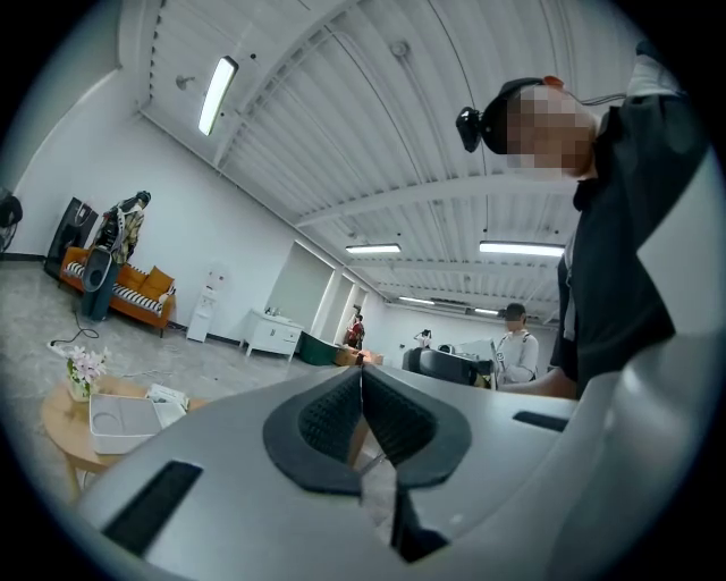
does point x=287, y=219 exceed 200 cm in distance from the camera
yes
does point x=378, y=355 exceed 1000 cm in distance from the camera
no
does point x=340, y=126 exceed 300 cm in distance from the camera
no
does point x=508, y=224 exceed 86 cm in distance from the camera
yes
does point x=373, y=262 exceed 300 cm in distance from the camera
yes
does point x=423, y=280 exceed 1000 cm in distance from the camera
no
